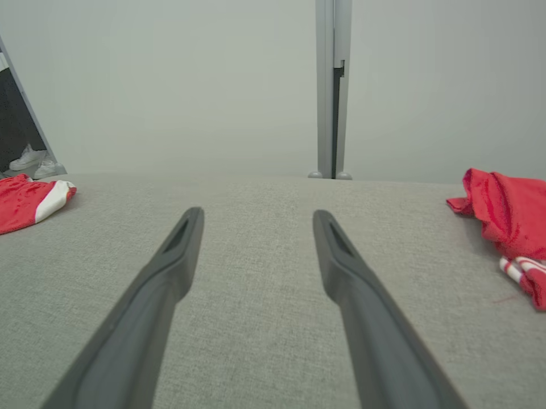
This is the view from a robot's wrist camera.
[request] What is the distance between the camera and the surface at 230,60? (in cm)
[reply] Close to 63.0 cm.
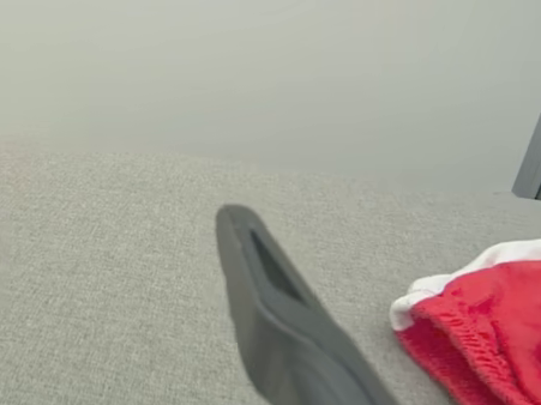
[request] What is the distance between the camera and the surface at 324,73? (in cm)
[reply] Close to 74.6 cm.
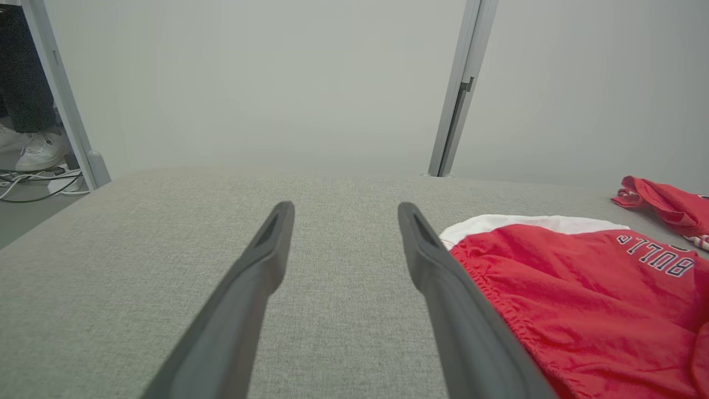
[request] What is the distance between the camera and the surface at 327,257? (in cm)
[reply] Close to 26.6 cm.
